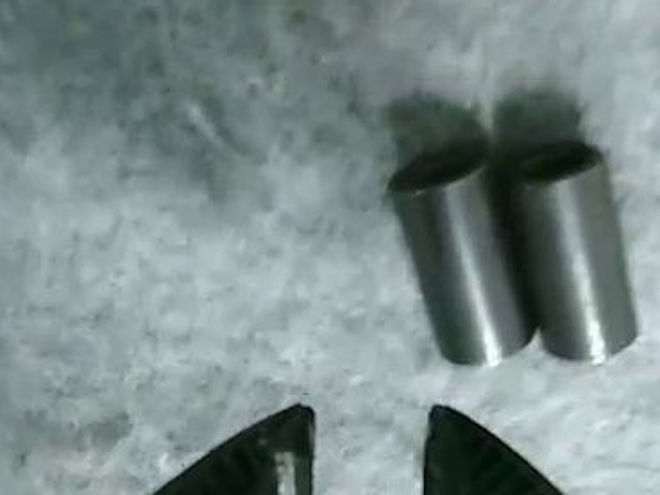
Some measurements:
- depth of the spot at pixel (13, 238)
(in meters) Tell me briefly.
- 0.153m, roughly.
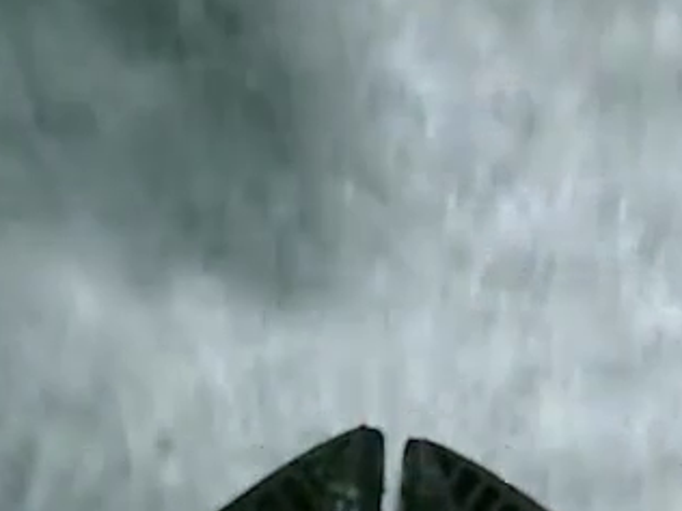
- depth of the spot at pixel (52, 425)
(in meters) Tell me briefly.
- 0.157m, roughly.
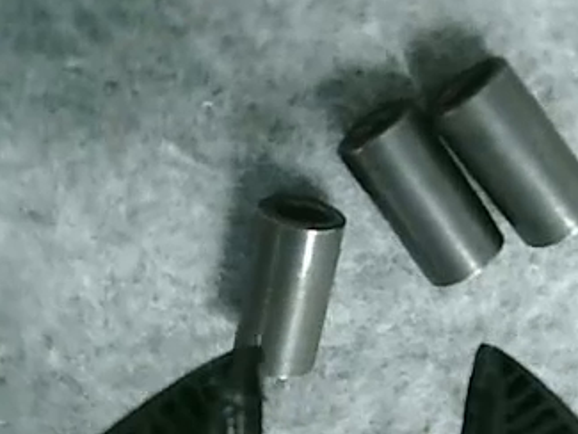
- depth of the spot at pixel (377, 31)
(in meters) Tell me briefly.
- 0.155m, roughly.
